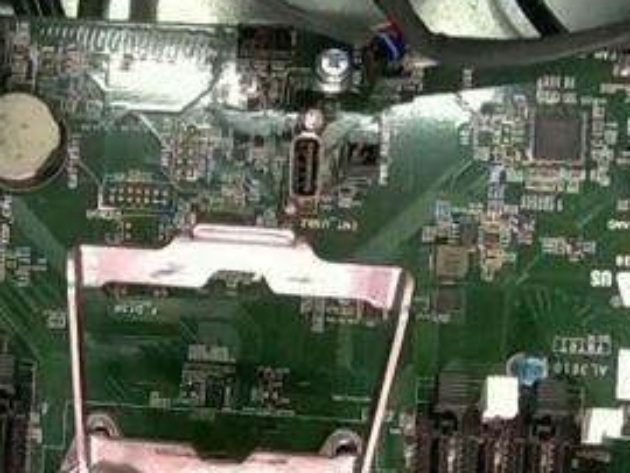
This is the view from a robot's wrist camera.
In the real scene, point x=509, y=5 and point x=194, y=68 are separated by 3.1in, point to point.
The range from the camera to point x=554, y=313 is 8.5in.
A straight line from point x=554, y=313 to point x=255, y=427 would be 2.8in long.
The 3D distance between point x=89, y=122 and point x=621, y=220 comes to 4.8in.
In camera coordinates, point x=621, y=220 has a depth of 8.7in.
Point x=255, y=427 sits 8.1in from the camera.
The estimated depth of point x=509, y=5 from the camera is 9.5in.
